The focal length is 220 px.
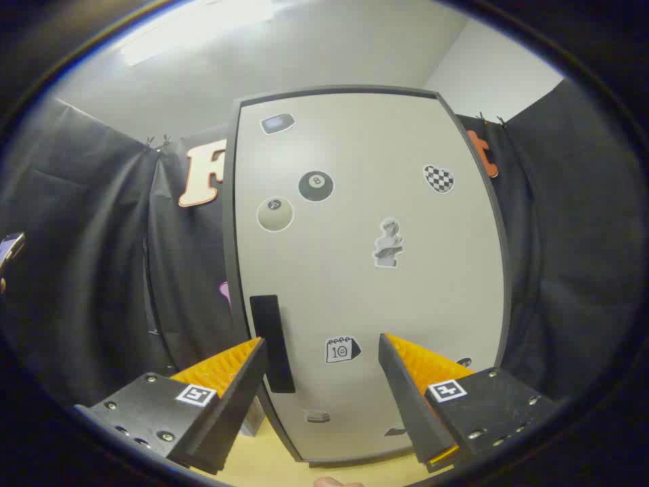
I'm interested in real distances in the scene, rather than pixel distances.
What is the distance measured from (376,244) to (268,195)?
14.9 centimetres

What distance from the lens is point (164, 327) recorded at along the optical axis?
66.1cm

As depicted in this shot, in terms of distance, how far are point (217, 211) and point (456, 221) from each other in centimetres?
76.9

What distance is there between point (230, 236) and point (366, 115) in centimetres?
29.1

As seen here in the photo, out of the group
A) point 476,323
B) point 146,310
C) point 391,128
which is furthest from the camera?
point 146,310

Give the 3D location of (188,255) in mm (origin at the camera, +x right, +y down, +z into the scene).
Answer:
(-514, 46, 726)

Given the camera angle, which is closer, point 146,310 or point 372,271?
point 372,271

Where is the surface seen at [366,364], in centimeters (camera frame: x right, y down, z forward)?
(5.0, 16.3, 22.3)

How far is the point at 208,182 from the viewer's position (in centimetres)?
77.7

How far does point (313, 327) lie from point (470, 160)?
353 mm

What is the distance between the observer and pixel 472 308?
0.230m

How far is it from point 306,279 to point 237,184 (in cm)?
17.0

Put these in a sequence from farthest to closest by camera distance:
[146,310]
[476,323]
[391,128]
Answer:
[146,310], [391,128], [476,323]

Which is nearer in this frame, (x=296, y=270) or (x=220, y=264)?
(x=296, y=270)

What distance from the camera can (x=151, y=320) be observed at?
65.3cm

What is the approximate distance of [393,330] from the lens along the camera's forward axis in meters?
0.230

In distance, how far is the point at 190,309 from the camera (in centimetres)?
68.7

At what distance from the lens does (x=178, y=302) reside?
0.690 meters

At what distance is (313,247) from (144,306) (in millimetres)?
883

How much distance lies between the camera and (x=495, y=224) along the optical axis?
24.7 centimetres

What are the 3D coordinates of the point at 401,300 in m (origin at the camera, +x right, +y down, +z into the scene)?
(0.088, 0.075, 0.236)

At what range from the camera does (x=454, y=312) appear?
23.0 cm

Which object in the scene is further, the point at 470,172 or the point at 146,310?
the point at 146,310
